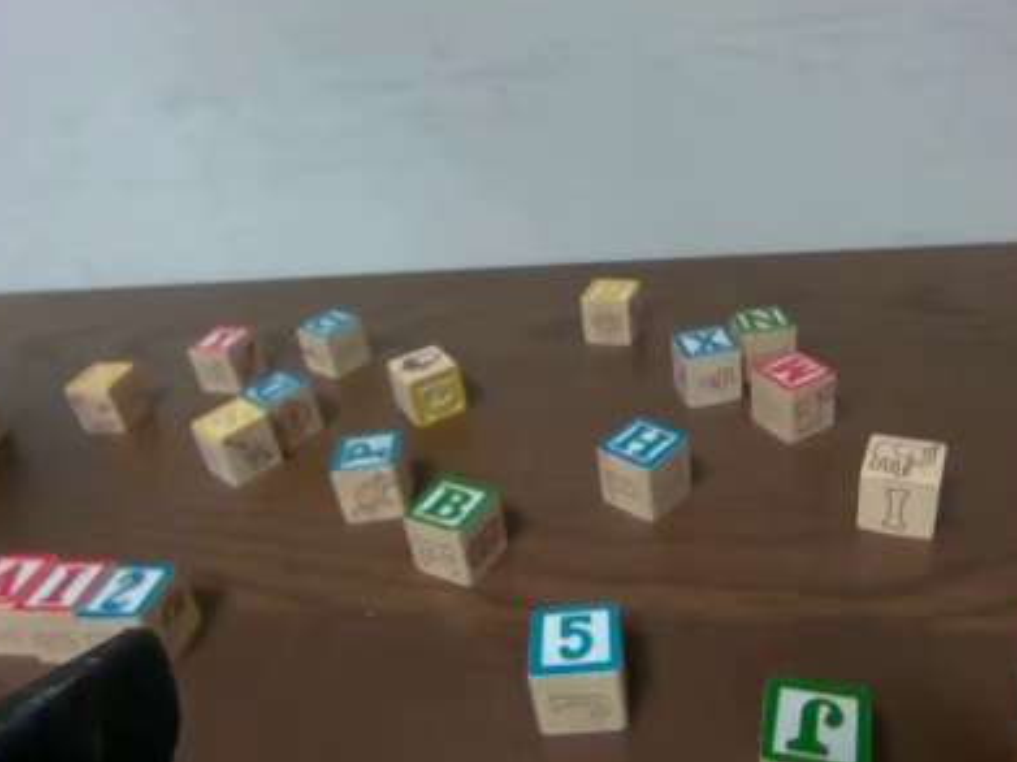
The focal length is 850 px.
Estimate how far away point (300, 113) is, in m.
0.595
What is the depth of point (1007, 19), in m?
0.500
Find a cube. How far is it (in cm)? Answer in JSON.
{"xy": [906, 461], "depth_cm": 33.6}
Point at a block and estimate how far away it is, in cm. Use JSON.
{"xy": [818, 711], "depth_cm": 24.5}
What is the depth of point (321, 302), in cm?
62.1
